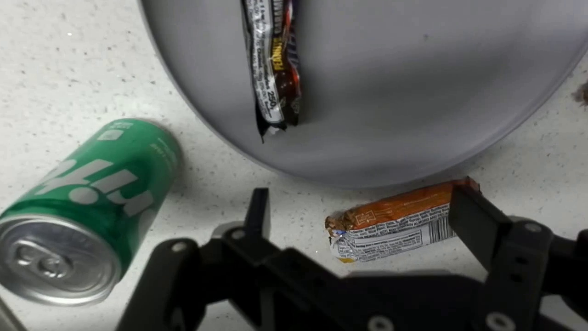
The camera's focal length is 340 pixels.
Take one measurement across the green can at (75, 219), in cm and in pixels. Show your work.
Actual size ~ 10.7 cm
Opposite edges: (33, 300), (129, 118)
Size in the image = sqrt((129 - 33)**2 + (300 - 118)**2) = 206 px
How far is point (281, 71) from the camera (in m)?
0.189
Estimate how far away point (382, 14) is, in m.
0.199
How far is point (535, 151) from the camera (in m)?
0.258
